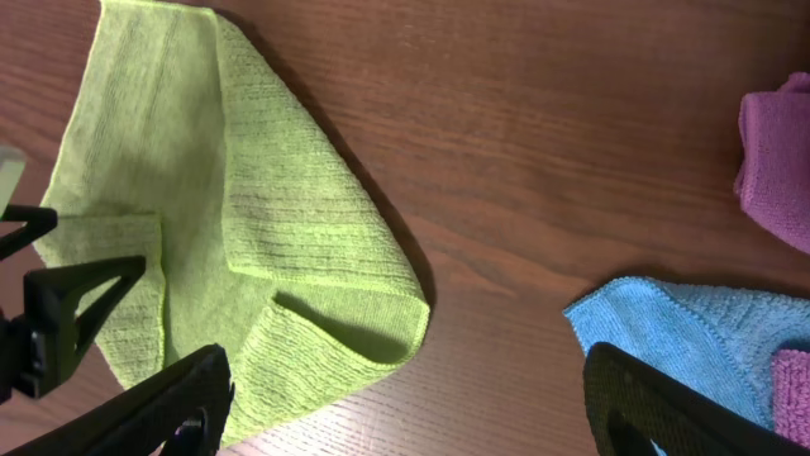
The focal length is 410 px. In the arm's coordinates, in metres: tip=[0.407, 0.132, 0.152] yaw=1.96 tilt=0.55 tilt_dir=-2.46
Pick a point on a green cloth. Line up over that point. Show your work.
Green cloth: at (204, 183)
Spot straight below the gripper: (448, 308)
Offset right in the image ~ -0.169 m
Offset up in the image ~ 0.083 m
Image right, in the arm's axes = (cos(yaw), sin(yaw)) = (cos(1.96), sin(1.96)) = (-0.379, 0.925)
Image up, in the arm's axes = (-sin(yaw), cos(yaw)) = (-0.925, -0.379)
Move = offset right * image right + offset up * image up = -0.169 * (-0.379, 0.925) + 0.083 * (-0.925, -0.379) = (-0.013, -0.188) m
Goal = tip + move = (0.407, 0.132) + (-0.013, -0.188) = (0.394, -0.056) m
Length of the move = sqrt((-0.013)**2 + (-0.188)**2) = 0.188 m
Lined up before moving (within 0.02 m)? 0.188 >= 0.02, so no
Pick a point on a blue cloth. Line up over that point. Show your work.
Blue cloth: at (706, 333)
Spot straight below the gripper: (448, 308)
Offset right in the image ~ 0.139 m
Offset up in the image ~ -0.011 m
Image right, in the arm's axes = (cos(yaw), sin(yaw)) = (cos(1.96), sin(1.96)) = (-0.379, 0.925)
Image up, in the arm's axes = (-sin(yaw), cos(yaw)) = (-0.925, -0.379)
Move = offset right * image right + offset up * image up = 0.139 * (-0.379, 0.925) + (-0.011) * (-0.925, -0.379) = (-0.043, 0.133) m
Goal = tip + move = (0.407, 0.132) + (-0.043, 0.133) = (0.364, 0.265) m
Length of the move = sqrt((-0.043)**2 + 0.133**2) = 0.140 m
Lined up before moving (within 0.02 m)? 0.140 >= 0.02, so no
